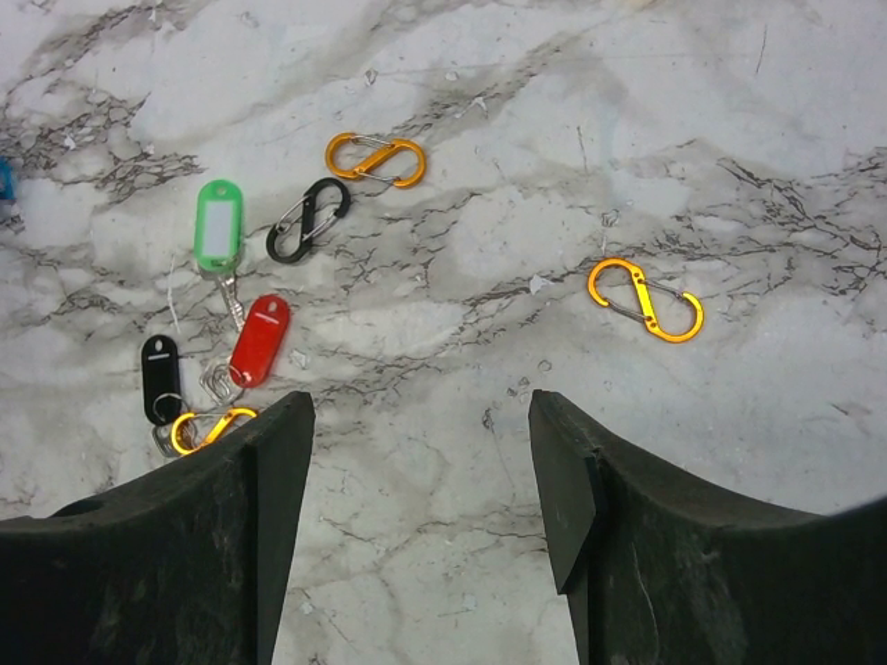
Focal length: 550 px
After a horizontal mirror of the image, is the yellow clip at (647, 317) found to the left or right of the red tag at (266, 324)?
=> Left
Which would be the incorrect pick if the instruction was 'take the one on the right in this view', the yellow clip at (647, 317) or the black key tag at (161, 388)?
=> The black key tag
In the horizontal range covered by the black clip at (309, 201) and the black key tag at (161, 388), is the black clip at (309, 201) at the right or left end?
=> Right
